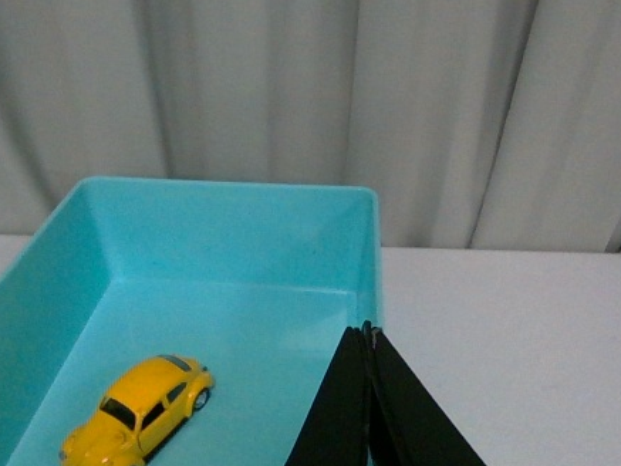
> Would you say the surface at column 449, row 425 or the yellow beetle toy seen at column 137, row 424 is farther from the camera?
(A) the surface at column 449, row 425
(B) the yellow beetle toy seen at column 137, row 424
B
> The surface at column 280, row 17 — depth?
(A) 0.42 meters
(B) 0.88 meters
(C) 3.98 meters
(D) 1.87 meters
A
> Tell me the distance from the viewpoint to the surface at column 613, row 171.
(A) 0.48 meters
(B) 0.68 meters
A
